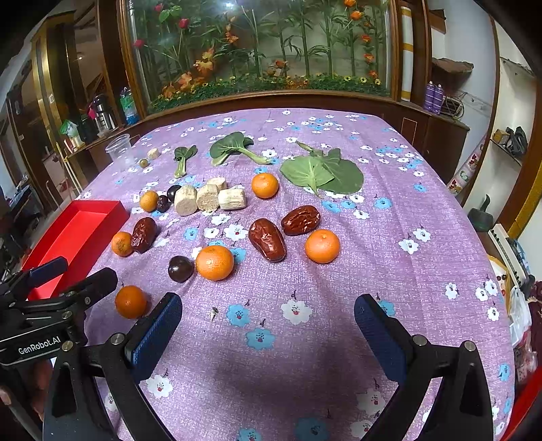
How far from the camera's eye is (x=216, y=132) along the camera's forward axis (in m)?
0.513

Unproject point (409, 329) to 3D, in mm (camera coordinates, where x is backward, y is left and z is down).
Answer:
(-139, -125, 85)

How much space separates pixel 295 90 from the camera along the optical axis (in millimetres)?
1053

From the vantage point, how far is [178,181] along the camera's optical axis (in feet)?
1.102

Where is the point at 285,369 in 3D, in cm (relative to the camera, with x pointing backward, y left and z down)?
(-13.5, -1.3, 10.4)

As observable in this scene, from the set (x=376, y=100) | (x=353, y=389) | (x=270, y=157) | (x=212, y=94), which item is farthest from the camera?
(x=212, y=94)

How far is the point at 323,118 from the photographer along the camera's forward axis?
1.720 ft

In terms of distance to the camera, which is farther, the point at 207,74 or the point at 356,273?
the point at 207,74

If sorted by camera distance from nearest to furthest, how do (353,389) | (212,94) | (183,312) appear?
(353,389)
(183,312)
(212,94)

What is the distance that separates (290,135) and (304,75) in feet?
3.241

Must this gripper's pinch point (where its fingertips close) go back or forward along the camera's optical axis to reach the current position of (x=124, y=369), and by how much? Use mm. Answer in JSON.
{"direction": "back", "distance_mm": 84}

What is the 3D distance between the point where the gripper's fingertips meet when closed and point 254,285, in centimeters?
6.4

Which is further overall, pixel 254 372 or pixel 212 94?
pixel 212 94

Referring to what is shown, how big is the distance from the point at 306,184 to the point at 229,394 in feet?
0.892

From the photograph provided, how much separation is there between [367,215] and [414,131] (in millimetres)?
1293

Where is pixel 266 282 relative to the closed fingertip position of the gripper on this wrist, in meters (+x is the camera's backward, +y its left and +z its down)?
(-0.063, 0.003, 0.009)

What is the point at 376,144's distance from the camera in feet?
1.281

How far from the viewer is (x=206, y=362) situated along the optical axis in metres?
0.142

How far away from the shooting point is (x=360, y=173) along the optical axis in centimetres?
30.5

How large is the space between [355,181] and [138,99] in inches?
63.64

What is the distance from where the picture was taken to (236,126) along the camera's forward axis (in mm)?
534

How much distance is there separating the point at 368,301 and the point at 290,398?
99mm

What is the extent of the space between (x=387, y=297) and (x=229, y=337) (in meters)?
0.147

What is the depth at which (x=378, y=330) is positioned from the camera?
0.074 metres

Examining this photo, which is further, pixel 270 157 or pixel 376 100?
pixel 376 100

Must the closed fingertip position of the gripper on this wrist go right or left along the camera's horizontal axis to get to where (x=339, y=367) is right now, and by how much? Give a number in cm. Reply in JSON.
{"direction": "right", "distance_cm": 5.4}

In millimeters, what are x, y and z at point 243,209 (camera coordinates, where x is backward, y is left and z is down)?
(-265, 32, -31)
